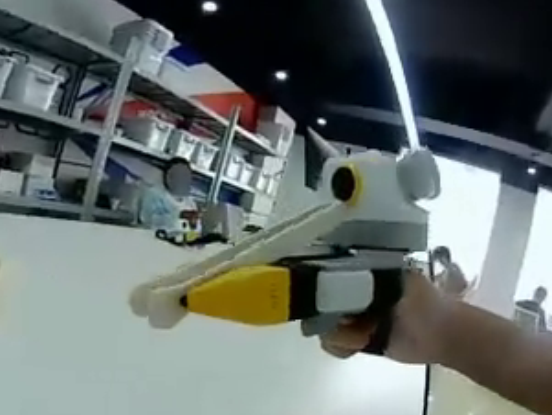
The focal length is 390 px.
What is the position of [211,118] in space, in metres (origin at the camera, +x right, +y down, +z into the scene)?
(-0.606, -0.888, 3.725)

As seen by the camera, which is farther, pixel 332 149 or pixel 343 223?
pixel 332 149

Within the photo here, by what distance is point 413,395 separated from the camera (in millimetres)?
434

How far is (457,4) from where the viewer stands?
8.197 feet

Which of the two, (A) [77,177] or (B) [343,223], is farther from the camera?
(A) [77,177]

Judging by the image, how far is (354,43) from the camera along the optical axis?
3.63 m

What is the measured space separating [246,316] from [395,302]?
0.10 meters

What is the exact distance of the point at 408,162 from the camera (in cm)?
25.0

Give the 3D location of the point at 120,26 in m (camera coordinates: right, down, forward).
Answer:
(-1.200, -1.555, 2.787)

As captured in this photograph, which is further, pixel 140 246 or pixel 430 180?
pixel 140 246

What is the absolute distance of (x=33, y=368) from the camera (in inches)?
9.42

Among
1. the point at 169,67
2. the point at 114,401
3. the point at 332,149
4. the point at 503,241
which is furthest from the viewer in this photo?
the point at 503,241

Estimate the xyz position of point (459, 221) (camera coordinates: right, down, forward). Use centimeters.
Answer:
(265.3, 9.8, 515.4)

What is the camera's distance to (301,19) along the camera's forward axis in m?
3.41

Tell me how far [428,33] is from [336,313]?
357.7cm

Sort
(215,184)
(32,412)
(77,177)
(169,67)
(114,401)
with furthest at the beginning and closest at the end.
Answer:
(215,184) → (169,67) → (77,177) → (114,401) → (32,412)

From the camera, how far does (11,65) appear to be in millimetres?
1731

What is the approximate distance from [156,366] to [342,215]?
0.22 metres

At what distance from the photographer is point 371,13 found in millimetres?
2570

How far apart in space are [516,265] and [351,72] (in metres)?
3.31

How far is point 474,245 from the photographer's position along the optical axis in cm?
497.1

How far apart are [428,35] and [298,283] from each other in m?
3.62

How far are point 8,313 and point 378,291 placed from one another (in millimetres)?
358
